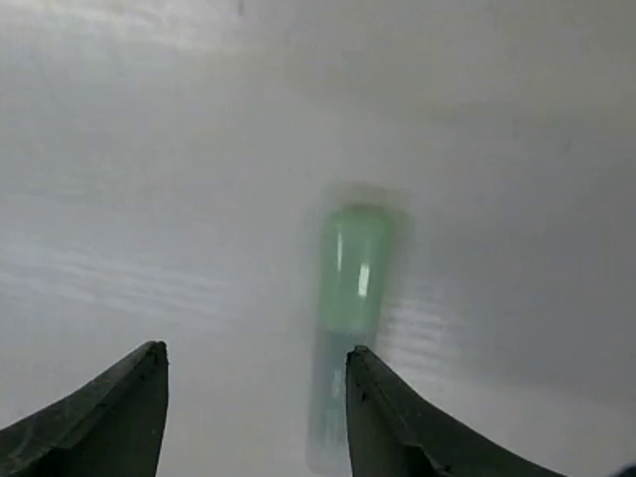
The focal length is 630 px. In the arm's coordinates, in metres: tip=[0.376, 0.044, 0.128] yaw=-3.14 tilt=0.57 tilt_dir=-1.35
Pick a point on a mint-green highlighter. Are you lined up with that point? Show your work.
Mint-green highlighter: at (358, 232)
Where the gripper would land: (302, 243)
Error right in the image: about 0.022 m
Error up in the image: about 0.006 m
Image right, in the arm's axes = (cos(yaw), sin(yaw)) = (cos(-3.14), sin(-3.14)) = (-1.000, -0.002)
Image up, in the arm's axes = (-sin(yaw), cos(yaw)) = (0.002, -1.000)
Move = error right * image right + error up * image up = 0.022 * (-1.000, -0.002) + 0.006 * (0.002, -1.000) = (-0.022, -0.006) m
Goal = tip + move = (0.376, 0.044) + (-0.022, -0.006) = (0.354, 0.038) m
Length of the move = sqrt((-0.022)^2 + (-0.006)^2) = 0.023 m
Lined up (within 0.02 m)? 0.023 >= 0.02, so no
